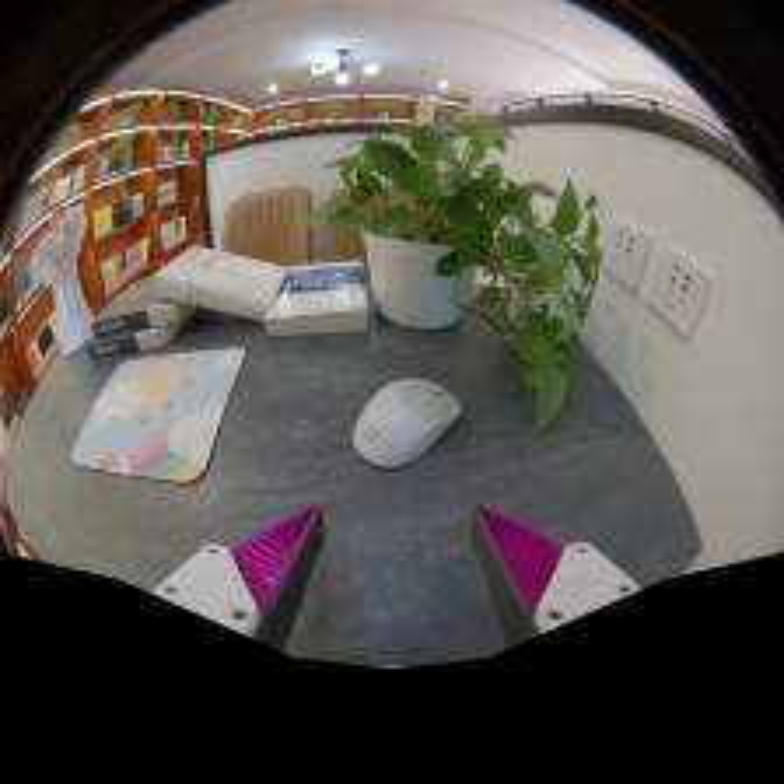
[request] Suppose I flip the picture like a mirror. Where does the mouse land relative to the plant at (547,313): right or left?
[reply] right
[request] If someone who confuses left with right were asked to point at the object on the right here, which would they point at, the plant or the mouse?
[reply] the mouse
